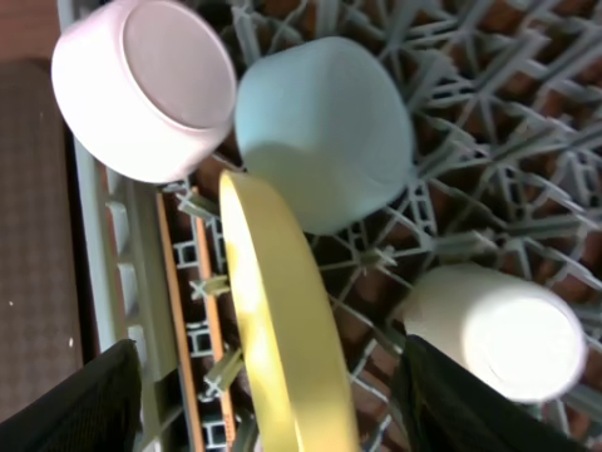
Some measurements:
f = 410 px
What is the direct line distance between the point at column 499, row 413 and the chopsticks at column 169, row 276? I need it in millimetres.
about 272mm
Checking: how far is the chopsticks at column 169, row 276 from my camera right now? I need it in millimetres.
about 302mm
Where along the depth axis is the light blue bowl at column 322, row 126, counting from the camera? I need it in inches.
about 8.4in
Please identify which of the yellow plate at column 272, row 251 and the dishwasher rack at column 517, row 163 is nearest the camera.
the yellow plate
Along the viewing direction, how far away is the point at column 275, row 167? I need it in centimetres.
about 21.6cm
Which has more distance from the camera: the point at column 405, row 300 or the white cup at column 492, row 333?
the point at column 405, row 300
